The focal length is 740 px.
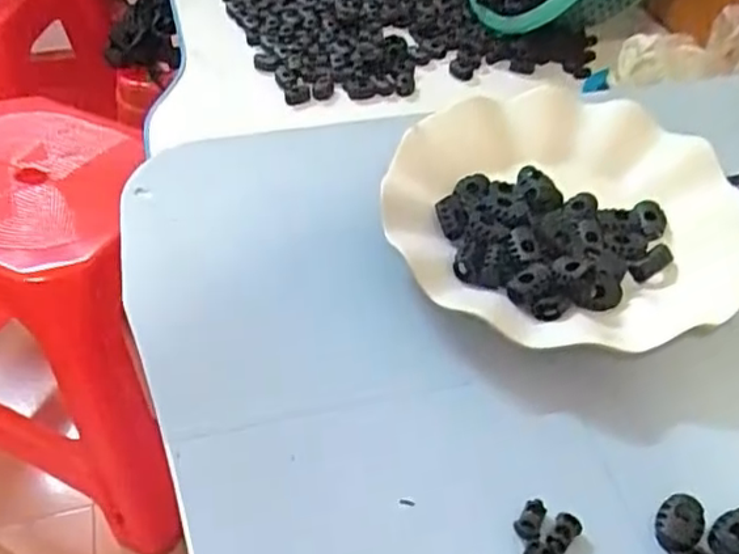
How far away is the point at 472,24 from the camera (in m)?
0.648

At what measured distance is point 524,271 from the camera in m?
0.349

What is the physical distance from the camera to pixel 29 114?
0.910 m

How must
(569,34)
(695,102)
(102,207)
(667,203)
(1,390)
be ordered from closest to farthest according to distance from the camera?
(667,203) → (695,102) → (569,34) → (102,207) → (1,390)

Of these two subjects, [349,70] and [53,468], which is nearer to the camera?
[349,70]

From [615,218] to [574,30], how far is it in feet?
0.917

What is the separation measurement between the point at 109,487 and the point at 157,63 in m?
0.571

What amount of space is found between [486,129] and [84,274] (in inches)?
19.85

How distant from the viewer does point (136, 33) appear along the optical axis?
0.981 m

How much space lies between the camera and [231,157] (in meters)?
0.441

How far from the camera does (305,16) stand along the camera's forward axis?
67.6 centimetres

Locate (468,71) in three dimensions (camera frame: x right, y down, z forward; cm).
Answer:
(8.3, -17.2, 62.6)

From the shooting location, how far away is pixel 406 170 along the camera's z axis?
40.0cm

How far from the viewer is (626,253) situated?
1.211 feet

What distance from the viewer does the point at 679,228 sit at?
382 millimetres

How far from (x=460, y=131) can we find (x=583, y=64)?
0.904 feet

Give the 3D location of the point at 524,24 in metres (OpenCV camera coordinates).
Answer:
(0.124, -0.202, 0.600)

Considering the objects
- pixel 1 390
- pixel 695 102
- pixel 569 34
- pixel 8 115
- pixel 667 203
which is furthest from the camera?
pixel 1 390

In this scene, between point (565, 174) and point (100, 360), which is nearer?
point (565, 174)

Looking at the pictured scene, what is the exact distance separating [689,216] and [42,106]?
2.678ft

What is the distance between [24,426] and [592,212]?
2.797ft

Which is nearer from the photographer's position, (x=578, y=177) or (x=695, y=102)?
(x=578, y=177)

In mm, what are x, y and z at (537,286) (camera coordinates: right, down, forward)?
(77, 4, 342)
